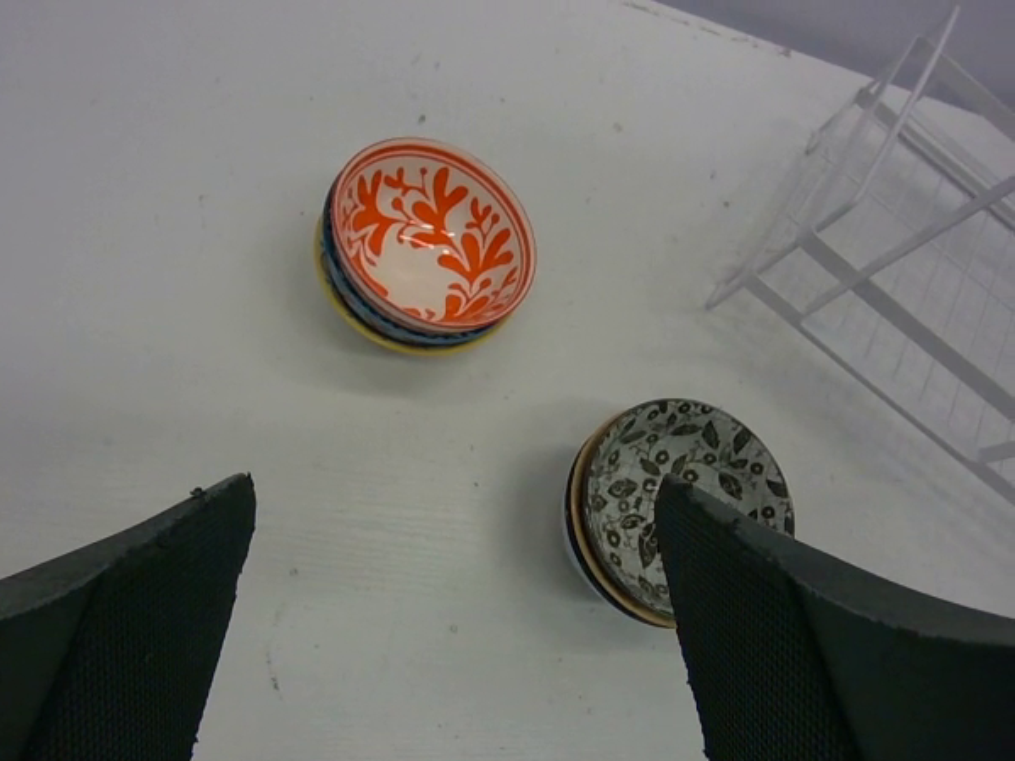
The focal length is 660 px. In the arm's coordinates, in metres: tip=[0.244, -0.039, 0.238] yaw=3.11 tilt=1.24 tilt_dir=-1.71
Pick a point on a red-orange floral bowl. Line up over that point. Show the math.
Red-orange floral bowl: at (432, 236)
Spot straight below the gripper: (338, 612)
Gap right in the image ≈ 0.035 m
Gap up in the image ≈ 0.215 m
Image right, in the arm's axes = (cos(yaw), sin(yaw)) = (cos(3.11), sin(3.11)) = (-1.000, 0.032)
Image up, in the arm's axes = (-sin(yaw), cos(yaw)) = (-0.032, -1.000)
Move = gap right × image right + gap up × image up = 0.035 × (-1.000, 0.032) + 0.215 × (-0.032, -1.000) = (-0.042, -0.214) m
Goal = tip + move = (0.244, -0.039) + (-0.042, -0.214) = (0.202, -0.253) m
Length of the move = √((-0.042)² + (-0.214)²) = 0.218 m
Already lined up (within 0.02 m)? 0.218 ≥ 0.02, so no
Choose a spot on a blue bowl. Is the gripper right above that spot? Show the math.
Blue bowl: at (380, 322)
Spot straight below the gripper: (338, 612)
Gap right in the image ≈ 0.005 m
Gap up in the image ≈ 0.139 m
Image right, in the arm's axes = (cos(yaw), sin(yaw)) = (cos(3.11), sin(3.11)) = (-1.000, 0.032)
Image up, in the arm's axes = (-sin(yaw), cos(yaw)) = (-0.032, -1.000)
Move = gap right × image right + gap up × image up = 0.005 × (-1.000, 0.032) + 0.139 × (-0.032, -1.000) = (-0.009, -0.139) m
Goal = tip + move = (0.244, -0.039) + (-0.009, -0.139) = (0.235, -0.178) m
Length of the move = √((-0.009)² + (-0.139)²) = 0.139 m
Lined up (within 0.02 m)? 0.139 ≥ 0.02, so no
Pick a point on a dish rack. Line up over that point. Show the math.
Dish rack: at (885, 258)
Spot straight below the gripper: (338, 612)
Gap right in the image ≈ 0.287 m
Gap up in the image ≈ 0.193 m
Image right, in the arm's axes = (cos(yaw), sin(yaw)) = (cos(3.11), sin(3.11)) = (-1.000, 0.032)
Image up, in the arm's axes = (-sin(yaw), cos(yaw)) = (-0.032, -1.000)
Move = gap right × image right + gap up × image up = 0.287 × (-1.000, 0.032) + 0.193 × (-0.032, -1.000) = (-0.293, -0.184) m
Goal = tip + move = (0.244, -0.039) + (-0.293, -0.184) = (-0.049, -0.223) m
Length of the move = √((-0.293)² + (-0.184)²) = 0.346 m
Already lined up (within 0.02 m)? 0.346 ≥ 0.02, so no
